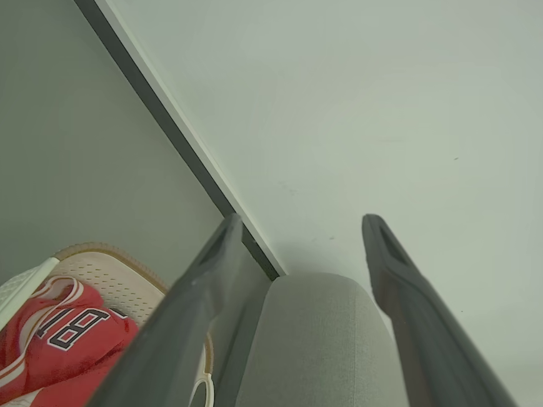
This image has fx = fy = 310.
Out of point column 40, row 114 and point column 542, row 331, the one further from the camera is point column 542, row 331.
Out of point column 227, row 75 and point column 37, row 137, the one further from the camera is point column 227, row 75.
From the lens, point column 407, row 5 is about 47.2 centimetres away.
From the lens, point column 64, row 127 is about 51.2 centimetres away.
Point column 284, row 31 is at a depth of 53.4 centimetres.
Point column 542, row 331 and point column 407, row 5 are 104.7 centimetres apart.
